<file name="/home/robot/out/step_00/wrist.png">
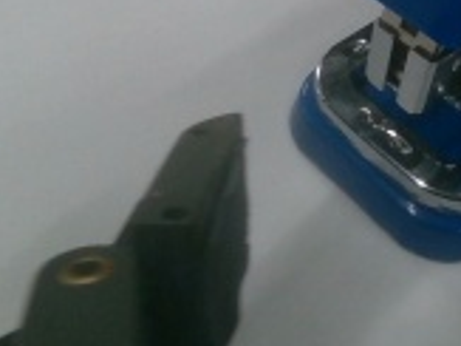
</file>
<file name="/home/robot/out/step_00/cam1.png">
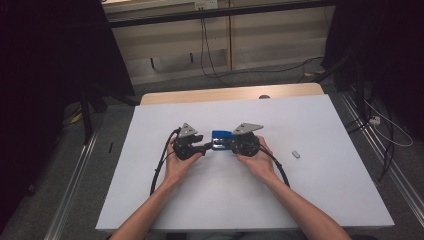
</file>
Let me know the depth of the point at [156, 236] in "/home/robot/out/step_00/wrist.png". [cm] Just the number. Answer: 7.4
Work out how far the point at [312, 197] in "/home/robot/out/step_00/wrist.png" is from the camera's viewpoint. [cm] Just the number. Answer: 13.8
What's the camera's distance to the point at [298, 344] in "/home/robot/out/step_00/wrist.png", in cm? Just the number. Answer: 12.0
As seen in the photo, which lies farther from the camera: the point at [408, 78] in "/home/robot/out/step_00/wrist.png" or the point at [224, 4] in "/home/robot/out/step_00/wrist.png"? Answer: point at [224, 4] in "/home/robot/out/step_00/wrist.png"
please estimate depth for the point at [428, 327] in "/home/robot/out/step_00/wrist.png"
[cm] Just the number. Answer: 12.0
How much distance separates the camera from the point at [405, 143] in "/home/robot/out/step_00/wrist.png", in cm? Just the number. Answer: 12.3
